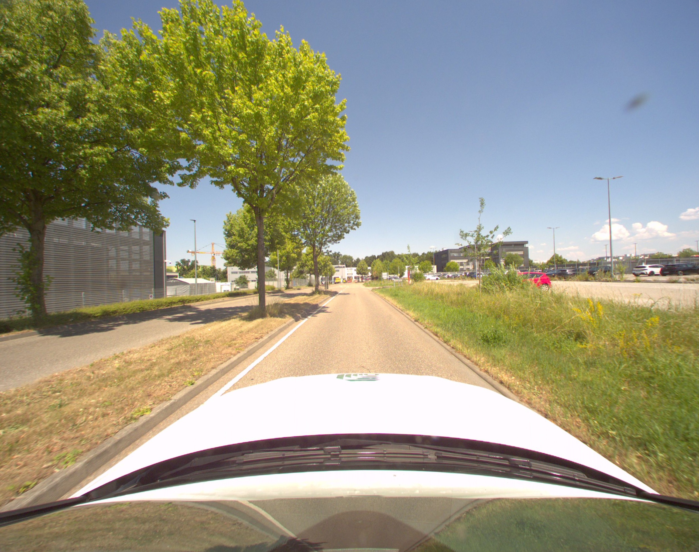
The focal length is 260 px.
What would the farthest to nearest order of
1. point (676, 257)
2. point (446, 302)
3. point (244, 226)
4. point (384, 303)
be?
1. point (676, 257)
2. point (244, 226)
3. point (384, 303)
4. point (446, 302)

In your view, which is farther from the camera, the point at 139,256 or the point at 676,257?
the point at 676,257

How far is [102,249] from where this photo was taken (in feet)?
72.0

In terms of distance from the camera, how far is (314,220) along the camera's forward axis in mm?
19755

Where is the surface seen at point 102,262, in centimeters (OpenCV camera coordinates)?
(-2108, -102, 2189)

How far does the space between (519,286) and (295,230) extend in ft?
46.2

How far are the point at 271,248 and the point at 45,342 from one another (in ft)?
65.3

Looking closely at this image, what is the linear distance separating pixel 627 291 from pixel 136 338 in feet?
80.7

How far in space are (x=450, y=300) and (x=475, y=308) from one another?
269 centimetres

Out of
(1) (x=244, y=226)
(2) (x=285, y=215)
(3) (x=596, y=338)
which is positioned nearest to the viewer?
(3) (x=596, y=338)

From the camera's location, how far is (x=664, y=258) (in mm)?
44284

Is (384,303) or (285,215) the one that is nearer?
(285,215)

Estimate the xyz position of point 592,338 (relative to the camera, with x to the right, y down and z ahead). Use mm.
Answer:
(4379, 1170, 4808)

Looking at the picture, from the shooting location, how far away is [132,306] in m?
15.6

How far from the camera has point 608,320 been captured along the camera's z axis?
5.58 m

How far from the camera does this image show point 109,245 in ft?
73.8

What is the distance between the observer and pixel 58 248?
18.5 m

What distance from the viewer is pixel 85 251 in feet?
67.1

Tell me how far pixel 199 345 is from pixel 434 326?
5673 mm

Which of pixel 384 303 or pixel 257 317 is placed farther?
pixel 384 303

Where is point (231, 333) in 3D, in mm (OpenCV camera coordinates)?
(-3146, 1504, 6718)

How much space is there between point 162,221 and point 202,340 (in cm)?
915

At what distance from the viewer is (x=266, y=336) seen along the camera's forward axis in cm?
646
